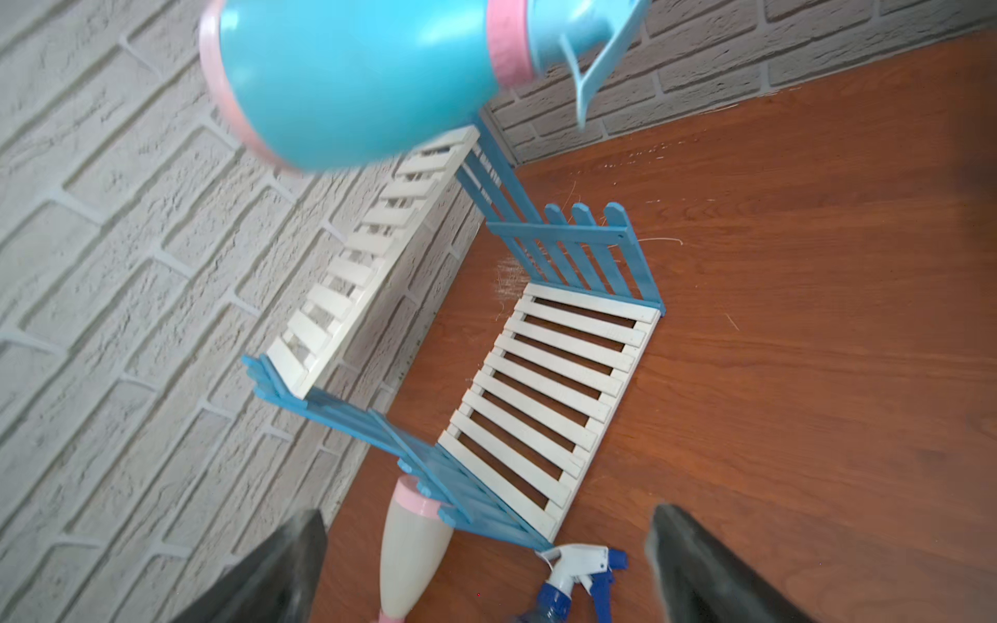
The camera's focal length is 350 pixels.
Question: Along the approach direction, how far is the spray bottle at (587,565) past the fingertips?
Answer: approximately 136 mm

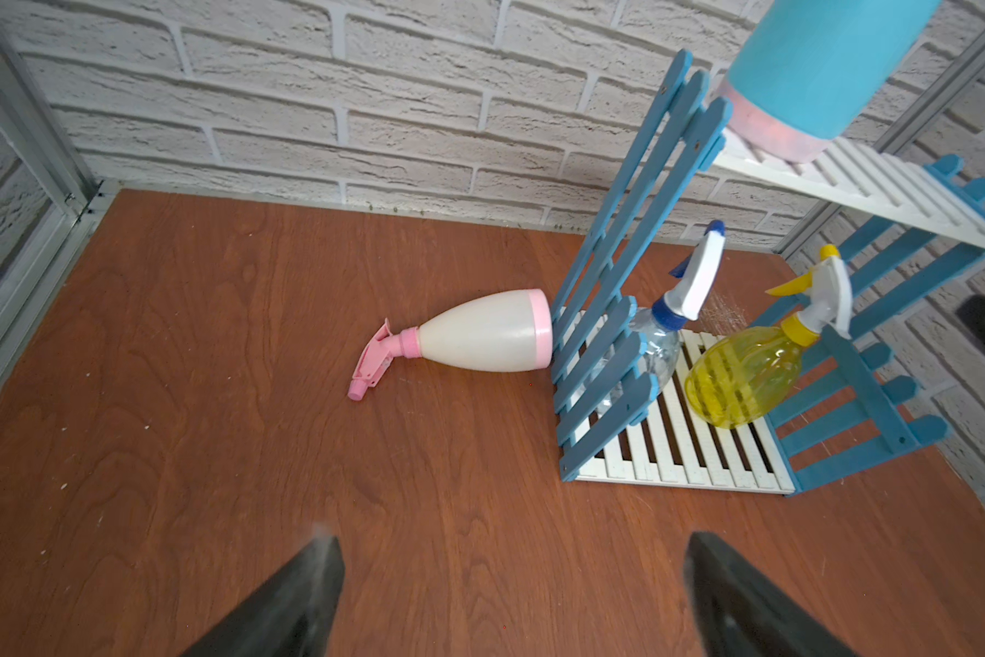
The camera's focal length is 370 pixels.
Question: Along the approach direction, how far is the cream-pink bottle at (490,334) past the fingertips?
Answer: approximately 273 mm

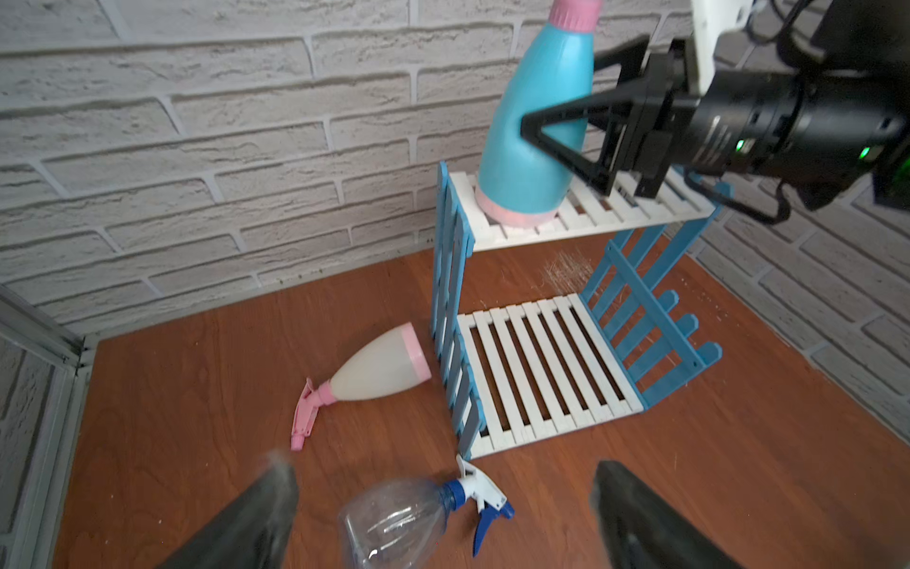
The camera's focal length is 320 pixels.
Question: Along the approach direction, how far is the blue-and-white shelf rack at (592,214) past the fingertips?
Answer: approximately 257 mm

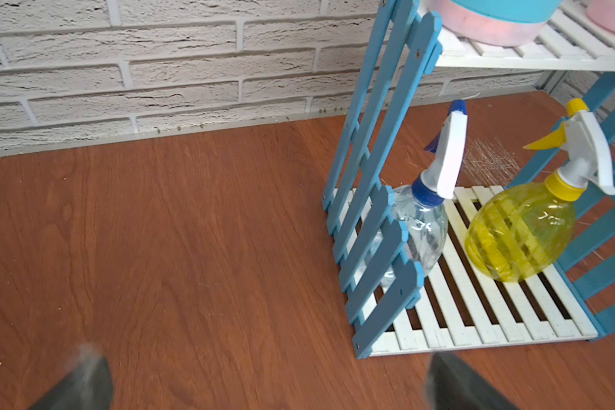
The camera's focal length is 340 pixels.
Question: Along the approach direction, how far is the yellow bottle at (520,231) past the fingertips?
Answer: approximately 254 mm

